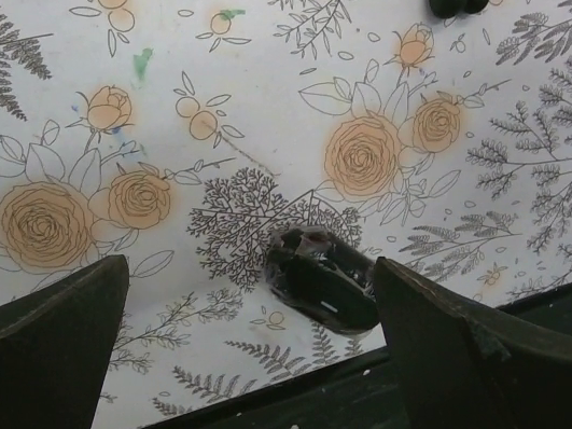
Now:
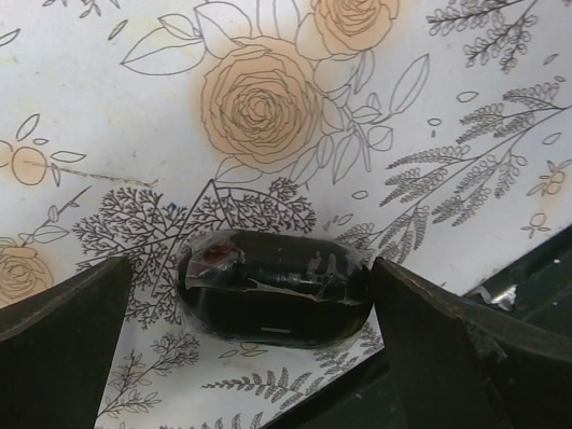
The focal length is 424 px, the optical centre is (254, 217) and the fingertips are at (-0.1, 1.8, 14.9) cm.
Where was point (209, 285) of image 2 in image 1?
[307, 257]
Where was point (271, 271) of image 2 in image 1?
[346, 264]
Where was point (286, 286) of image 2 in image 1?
[352, 277]
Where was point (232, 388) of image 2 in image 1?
[245, 351]
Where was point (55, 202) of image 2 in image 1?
[205, 158]
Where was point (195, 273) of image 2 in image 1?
[304, 245]
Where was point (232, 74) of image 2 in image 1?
[356, 130]
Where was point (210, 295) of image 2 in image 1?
[304, 265]
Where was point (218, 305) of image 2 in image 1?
[304, 274]
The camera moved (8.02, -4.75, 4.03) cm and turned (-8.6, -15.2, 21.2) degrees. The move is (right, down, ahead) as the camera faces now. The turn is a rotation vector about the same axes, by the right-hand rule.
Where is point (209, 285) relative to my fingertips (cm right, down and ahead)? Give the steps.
In image 1: (307, 257)
Lens distortion: small
With the camera's turn undone = (307, 257) rotated by (8.6, 15.2, -21.2) degrees = (426, 150)
Disparity in x = 426 - 209 = 217 px
Pixels from centre = 426 - 254 = 172 px
Depth = (focal length * move right - pixels from centre * move ahead) / disparity = (424 * 8.02 - 172 * 4.03) / 217 = (3400.48 - 693.16) / 217 = 2707.32 / 217 = 12.5 cm
Right of the camera = (x - centre x) * depth / focal length = (209 - 254) * 12.5 / 424 = -1.3 cm
Down from the camera = (y - centre y) * depth / focal length = (285 - 217) * 12.5 / 424 = 2.0 cm
From the fingertips = (right, down, depth) - fingertips = (-1.3, 2.0, 12.5) - (-0.1, 1.8, 14.9) = (-1.2, 0.2, -2.4) cm
Would closing now pinch that exact spot? maybe
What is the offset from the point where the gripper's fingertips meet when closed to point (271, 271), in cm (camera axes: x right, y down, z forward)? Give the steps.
In image 1: (346, 264)
Lens distortion: small
With the camera's turn undone = (346, 264) rotated by (8.6, 15.2, -21.2) degrees = (472, 140)
Disparity in x = 472 - 271 = 201 px
Pixels from centre = 472 - 254 = 218 px
Depth = (focal length * move right - pixels from centre * move ahead) / disparity = (424 * 8.02 - 218 * 4.03) / 201 = (3400.48 - 878.54) / 201 = 2521.94 / 201 = 12.5 cm
Right of the camera = (x - centre x) * depth / focal length = (271 - 254) * 12.5 / 424 = 0.5 cm
Down from the camera = (y - centre y) * depth / focal length = (271 - 217) * 12.5 / 424 = 1.6 cm
From the fingertips = (right, down, depth) - fingertips = (0.5, 1.6, 12.5) - (-0.1, 1.8, 14.9) = (0.6, -0.2, -2.4) cm
Would closing now pinch that exact spot? no
